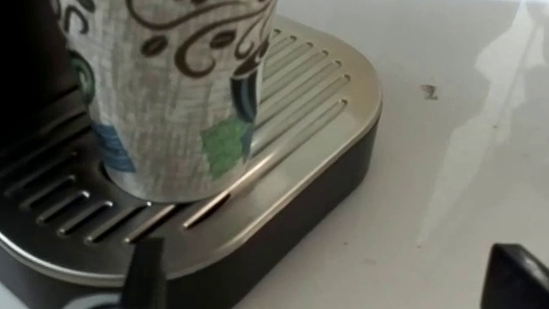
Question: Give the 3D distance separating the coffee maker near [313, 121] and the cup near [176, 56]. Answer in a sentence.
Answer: The Euclidean distance from the coffee maker near [313, 121] to the cup near [176, 56] measures 4.1 inches.

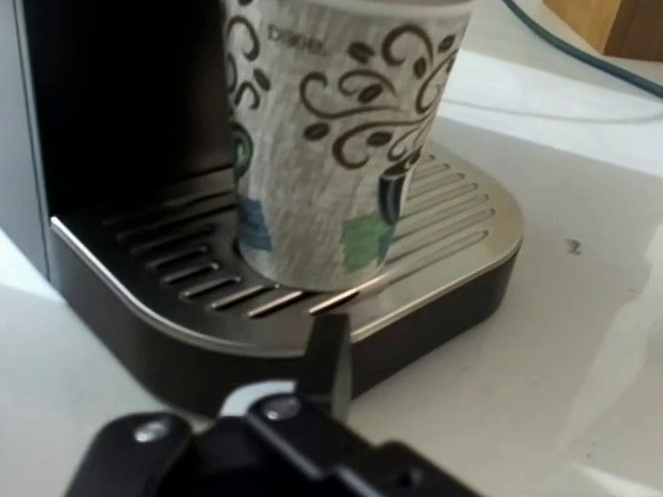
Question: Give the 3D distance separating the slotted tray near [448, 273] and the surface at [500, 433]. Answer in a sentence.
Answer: The Euclidean distance from the slotted tray near [448, 273] to the surface at [500, 433] measures 2.7 inches.

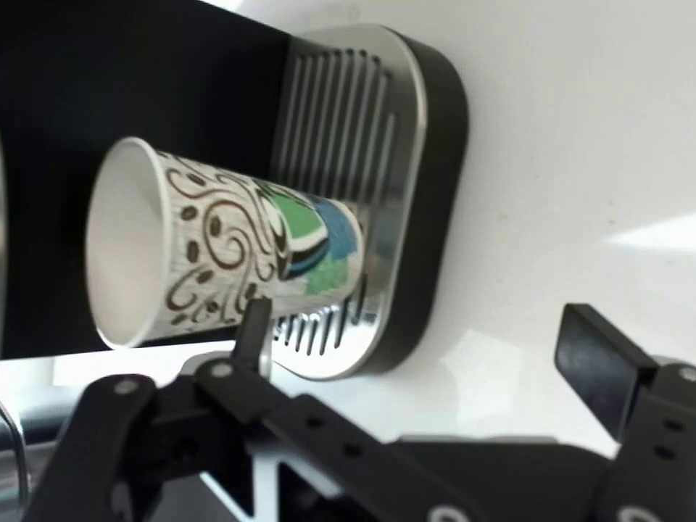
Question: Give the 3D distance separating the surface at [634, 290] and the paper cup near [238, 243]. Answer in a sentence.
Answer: The Euclidean distance from the surface at [634, 290] to the paper cup near [238, 243] measures 6.2 inches.

